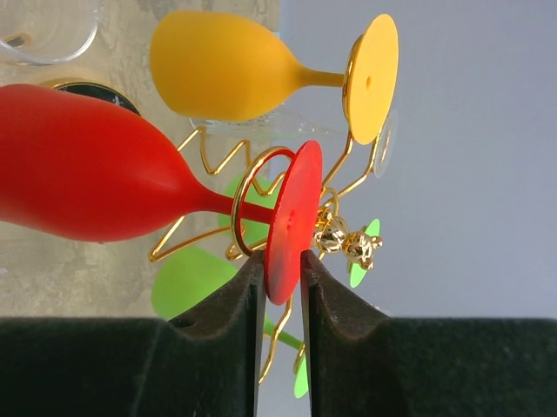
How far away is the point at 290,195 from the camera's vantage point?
13.8 cm

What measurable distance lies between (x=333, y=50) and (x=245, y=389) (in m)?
0.635

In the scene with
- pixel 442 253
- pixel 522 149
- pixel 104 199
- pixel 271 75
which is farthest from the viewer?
pixel 442 253

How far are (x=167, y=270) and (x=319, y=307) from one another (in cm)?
28.4

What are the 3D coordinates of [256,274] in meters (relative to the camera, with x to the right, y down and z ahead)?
(-0.009, 0.019, 0.109)

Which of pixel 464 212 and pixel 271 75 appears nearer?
pixel 271 75

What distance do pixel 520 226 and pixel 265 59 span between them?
1.780 feet

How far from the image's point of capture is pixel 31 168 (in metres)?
0.152

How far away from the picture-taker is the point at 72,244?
39.9 cm

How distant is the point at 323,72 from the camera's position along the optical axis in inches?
8.88

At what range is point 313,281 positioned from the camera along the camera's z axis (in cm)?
10.0

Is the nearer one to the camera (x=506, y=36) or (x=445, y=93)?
(x=506, y=36)

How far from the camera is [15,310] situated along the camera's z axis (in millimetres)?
365

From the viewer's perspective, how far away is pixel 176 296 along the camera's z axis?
1.061ft

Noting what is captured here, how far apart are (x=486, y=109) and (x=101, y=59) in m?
0.537

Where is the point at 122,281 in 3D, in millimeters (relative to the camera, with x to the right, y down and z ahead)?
(-230, 97, 482)

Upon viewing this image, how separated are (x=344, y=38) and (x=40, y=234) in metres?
0.539

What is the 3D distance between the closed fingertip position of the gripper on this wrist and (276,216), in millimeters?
25

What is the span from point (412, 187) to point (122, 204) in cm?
56.7

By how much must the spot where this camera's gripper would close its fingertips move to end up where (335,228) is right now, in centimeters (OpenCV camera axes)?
(3.7, -0.5, 9.3)

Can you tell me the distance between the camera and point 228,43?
0.230 metres

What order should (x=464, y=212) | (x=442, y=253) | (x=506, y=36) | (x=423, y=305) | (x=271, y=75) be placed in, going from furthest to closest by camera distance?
1. (x=423, y=305)
2. (x=442, y=253)
3. (x=464, y=212)
4. (x=506, y=36)
5. (x=271, y=75)

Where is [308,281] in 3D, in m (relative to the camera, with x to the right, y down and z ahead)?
(0.007, 0.020, 0.101)

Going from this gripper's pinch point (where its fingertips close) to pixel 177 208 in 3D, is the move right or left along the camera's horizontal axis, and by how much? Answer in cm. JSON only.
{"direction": "left", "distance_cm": 5.0}

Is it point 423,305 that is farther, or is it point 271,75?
point 423,305

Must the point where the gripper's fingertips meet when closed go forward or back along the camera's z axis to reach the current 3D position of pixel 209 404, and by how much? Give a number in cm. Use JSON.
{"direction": "back", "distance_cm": 10.0}

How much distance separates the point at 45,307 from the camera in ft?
1.290
